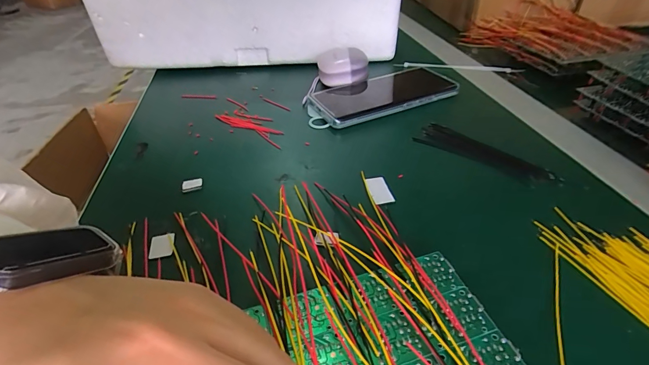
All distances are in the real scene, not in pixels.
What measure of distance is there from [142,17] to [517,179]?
46.0cm

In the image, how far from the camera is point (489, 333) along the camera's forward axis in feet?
0.55

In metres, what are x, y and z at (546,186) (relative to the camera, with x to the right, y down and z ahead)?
(0.172, 0.003, 0.271)

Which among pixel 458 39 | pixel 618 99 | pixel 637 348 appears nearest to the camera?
pixel 637 348

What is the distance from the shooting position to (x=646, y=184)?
0.26 meters

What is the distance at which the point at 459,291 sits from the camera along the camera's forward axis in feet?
0.61

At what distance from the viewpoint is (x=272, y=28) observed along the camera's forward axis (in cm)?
44.9

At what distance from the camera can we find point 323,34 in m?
0.46

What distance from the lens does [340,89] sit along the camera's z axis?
42.7cm

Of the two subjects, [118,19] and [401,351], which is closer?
[401,351]

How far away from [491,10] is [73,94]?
2.48 metres

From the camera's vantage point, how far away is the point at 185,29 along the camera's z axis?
44.8 centimetres

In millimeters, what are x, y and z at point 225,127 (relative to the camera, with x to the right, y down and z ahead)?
(-104, -57, 365)

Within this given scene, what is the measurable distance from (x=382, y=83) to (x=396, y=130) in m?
0.11

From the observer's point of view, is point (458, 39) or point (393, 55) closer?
point (393, 55)

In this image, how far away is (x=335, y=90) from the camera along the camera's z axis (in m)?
0.43

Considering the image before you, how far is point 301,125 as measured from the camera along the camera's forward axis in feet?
1.21

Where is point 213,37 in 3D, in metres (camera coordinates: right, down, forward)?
(-0.145, -0.189, 0.456)

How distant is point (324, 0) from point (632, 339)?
1.413 ft

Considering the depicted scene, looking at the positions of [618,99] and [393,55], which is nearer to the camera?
[618,99]

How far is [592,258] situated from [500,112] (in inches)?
7.38

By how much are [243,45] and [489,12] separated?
0.51m

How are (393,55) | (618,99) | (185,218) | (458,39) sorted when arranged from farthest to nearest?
(458,39), (393,55), (618,99), (185,218)
